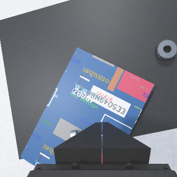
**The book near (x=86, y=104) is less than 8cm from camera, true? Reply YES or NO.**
NO

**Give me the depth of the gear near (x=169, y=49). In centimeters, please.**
~17.3cm

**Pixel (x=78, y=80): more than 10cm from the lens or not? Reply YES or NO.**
YES

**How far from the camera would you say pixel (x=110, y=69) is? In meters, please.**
~0.181m

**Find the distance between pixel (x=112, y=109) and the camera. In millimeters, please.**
~176mm

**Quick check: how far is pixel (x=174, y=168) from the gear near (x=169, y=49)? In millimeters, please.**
~170mm

